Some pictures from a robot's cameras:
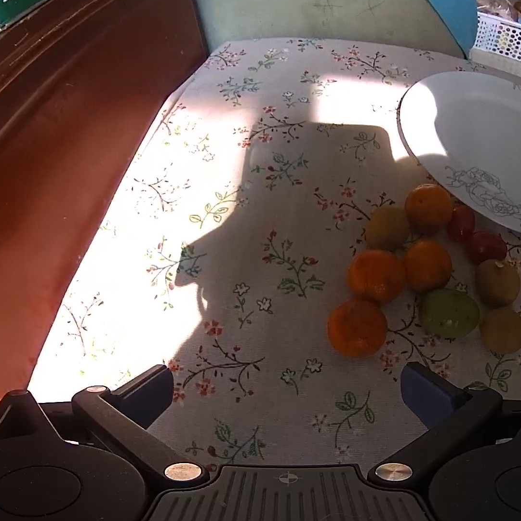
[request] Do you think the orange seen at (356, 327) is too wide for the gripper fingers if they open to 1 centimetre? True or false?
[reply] True.
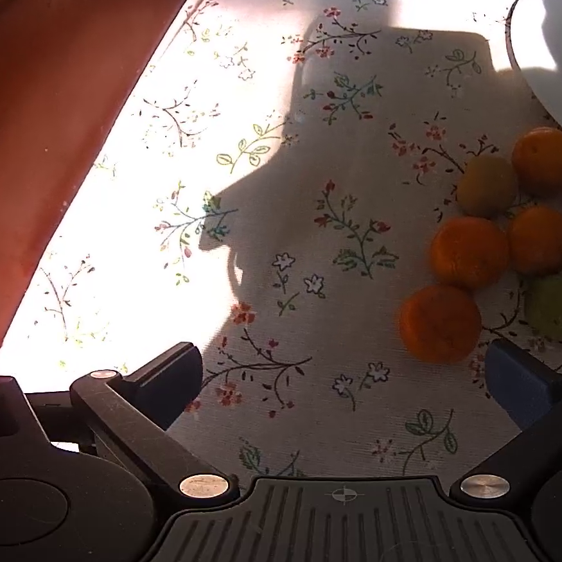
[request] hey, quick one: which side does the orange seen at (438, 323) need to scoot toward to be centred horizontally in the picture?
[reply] Left.
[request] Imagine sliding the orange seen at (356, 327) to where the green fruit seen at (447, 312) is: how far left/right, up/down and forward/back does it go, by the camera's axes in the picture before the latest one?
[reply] Right: 5.2 centimetres / up: 0.7 centimetres / forward: 0.2 centimetres.
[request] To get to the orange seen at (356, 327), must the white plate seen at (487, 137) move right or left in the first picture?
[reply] Left.
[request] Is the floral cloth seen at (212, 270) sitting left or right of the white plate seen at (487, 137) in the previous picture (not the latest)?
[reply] Left.
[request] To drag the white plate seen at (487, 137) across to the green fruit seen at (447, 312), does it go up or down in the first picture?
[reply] Down.
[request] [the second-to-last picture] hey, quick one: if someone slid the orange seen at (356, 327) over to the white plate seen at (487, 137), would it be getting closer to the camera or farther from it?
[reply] Farther.
